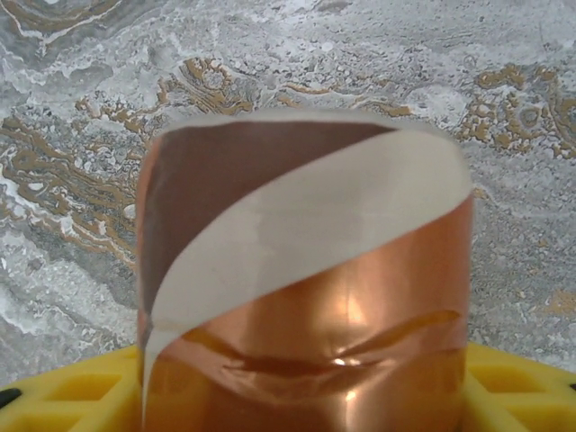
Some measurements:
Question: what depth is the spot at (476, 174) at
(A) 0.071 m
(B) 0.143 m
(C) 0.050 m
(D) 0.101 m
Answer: D

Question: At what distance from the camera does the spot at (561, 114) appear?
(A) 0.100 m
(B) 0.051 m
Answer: A

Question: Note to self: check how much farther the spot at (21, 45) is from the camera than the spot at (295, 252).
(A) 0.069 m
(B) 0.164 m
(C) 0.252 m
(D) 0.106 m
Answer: A

